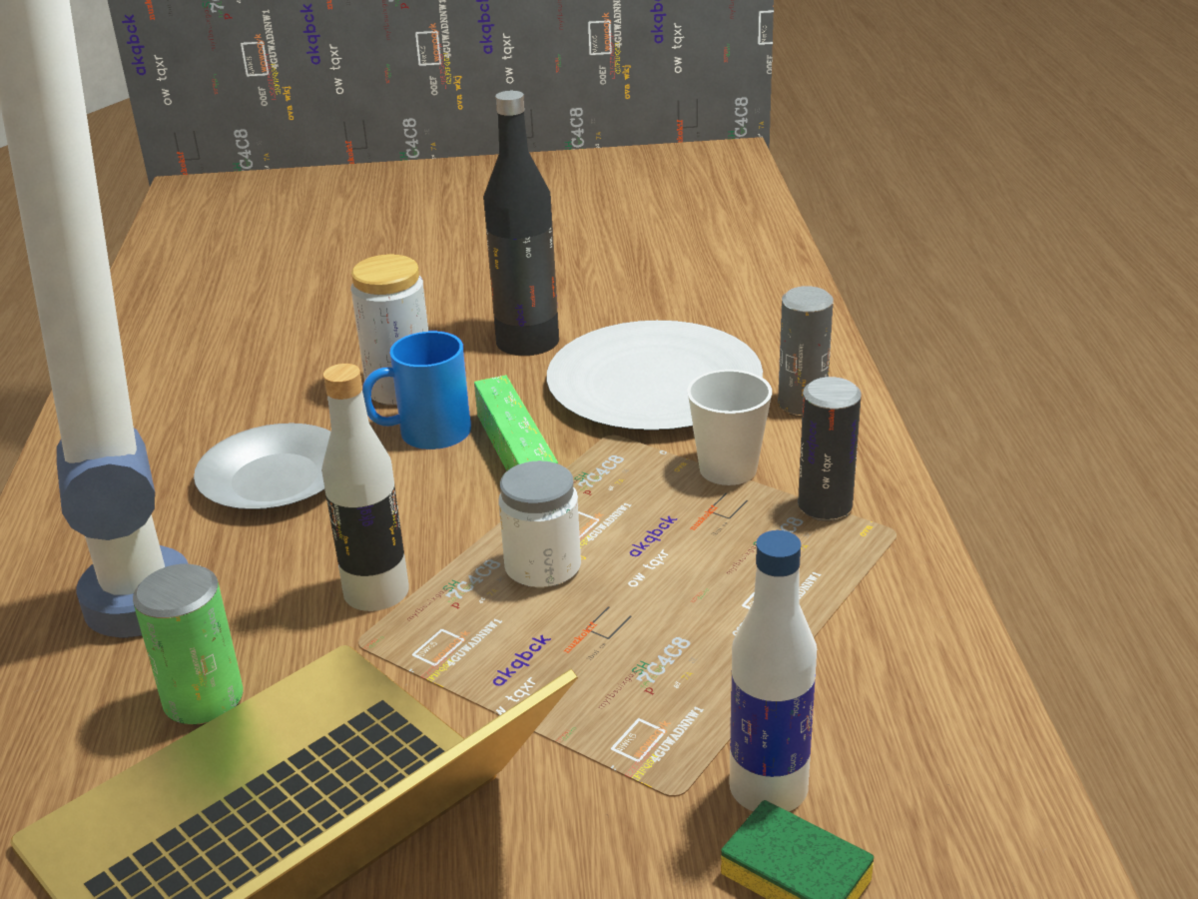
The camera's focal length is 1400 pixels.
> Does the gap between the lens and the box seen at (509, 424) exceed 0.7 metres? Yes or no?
Yes
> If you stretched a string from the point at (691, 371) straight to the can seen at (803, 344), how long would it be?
About 0.17 metres
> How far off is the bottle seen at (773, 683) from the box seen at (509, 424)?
About 0.54 metres
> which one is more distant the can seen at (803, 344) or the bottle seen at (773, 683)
The can
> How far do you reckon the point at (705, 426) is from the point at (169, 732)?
About 0.57 metres
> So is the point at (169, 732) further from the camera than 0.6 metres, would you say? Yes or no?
Yes
